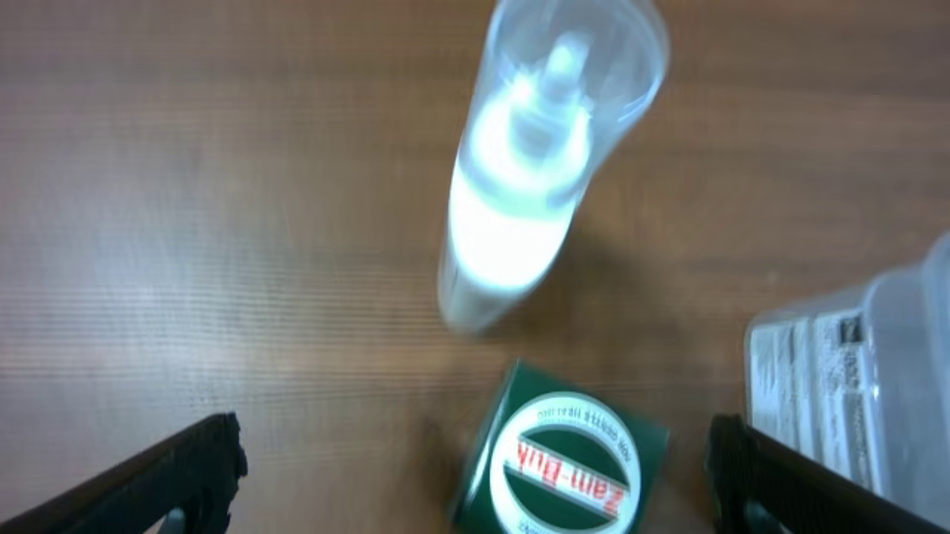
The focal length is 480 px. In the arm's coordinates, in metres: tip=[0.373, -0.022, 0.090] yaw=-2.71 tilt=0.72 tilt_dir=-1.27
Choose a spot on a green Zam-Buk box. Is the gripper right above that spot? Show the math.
Green Zam-Buk box: at (561, 467)
Spot straight below the gripper: (444, 416)
Offset right in the image ≈ 0.041 m
Offset up in the image ≈ -0.017 m
Image right, in the arm's axes = (cos(yaw), sin(yaw)) = (cos(-2.71), sin(-2.71)) = (-0.908, -0.418)
Image up, in the arm's axes = (-sin(yaw), cos(yaw)) = (0.418, -0.908)
Move = offset right × image right + offset up × image up = 0.041 × (-0.908, -0.418) + (-0.017) × (0.418, -0.908) = (-0.044, -0.002) m
Goal = tip + move = (0.373, -0.022) + (-0.044, -0.002) = (0.329, -0.024) m
Length of the move = √((-0.044)² + (-0.002)²) = 0.044 m
Lined up (within 0.02 m)? 0.044 ≥ 0.02, so no
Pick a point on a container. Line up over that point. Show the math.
Container: at (846, 350)
Spot straight below the gripper: (444, 416)
Offset right in the image ≈ 0.129 m
Offset up in the image ≈ 0.023 m
Image right, in the arm's axes = (cos(yaw), sin(yaw)) = (cos(-2.71), sin(-2.71)) = (-0.908, -0.418)
Image up, in the arm's axes = (-sin(yaw), cos(yaw)) = (0.418, -0.908)
Move = offset right × image right + offset up × image up = 0.129 × (-0.908, -0.418) + 0.023 × (0.418, -0.908) = (-0.108, -0.075) m
Goal = tip + move = (0.373, -0.022) + (-0.108, -0.075) = (0.265, -0.097) m
Length of the move = √((-0.108)² + (-0.075)²) = 0.131 m
Lined up before the move (within 0.02 m)? 0.131 ≥ 0.02, so no
